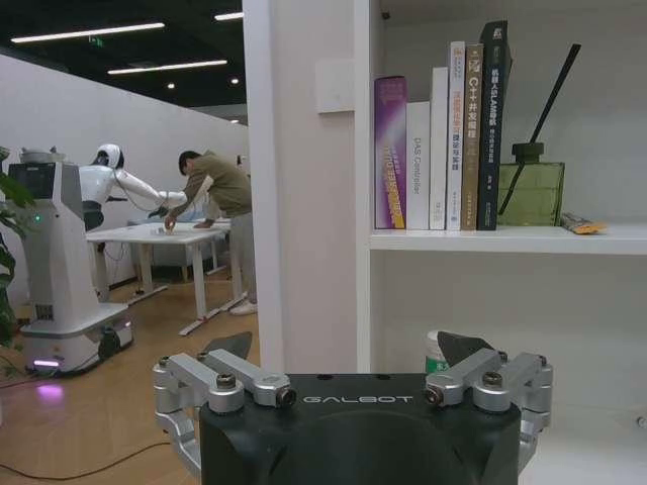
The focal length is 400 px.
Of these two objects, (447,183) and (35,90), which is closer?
(447,183)

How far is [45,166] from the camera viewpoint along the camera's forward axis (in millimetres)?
2215

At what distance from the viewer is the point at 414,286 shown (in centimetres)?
74.9

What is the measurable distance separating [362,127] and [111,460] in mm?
1851

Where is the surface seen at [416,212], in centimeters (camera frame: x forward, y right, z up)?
(54.7, 12.6, 4.8)

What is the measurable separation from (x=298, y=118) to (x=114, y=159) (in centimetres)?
249.2

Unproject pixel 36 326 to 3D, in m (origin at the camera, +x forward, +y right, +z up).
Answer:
(2.331, -1.702, -0.470)

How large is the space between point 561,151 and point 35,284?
2.68 meters

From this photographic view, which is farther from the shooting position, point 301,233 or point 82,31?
point 82,31

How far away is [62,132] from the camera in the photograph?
363.2 cm

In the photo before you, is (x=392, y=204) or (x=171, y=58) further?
(x=171, y=58)

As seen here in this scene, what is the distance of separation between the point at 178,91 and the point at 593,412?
261.56 inches

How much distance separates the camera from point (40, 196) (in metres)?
2.21

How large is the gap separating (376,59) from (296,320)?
20.32 inches

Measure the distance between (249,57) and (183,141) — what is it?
16.127 feet

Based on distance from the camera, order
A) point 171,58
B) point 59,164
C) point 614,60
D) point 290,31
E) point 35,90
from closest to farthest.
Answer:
1. point 614,60
2. point 290,31
3. point 59,164
4. point 35,90
5. point 171,58

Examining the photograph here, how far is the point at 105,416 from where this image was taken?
6.503 feet

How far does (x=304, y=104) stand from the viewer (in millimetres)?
747

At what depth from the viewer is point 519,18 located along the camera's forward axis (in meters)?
0.63

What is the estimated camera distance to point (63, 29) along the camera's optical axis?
19.545 feet

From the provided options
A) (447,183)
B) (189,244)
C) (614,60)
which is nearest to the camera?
(447,183)

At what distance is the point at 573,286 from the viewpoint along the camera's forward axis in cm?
68.7

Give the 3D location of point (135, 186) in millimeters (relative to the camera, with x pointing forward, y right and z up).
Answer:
(2698, -1287, 418)
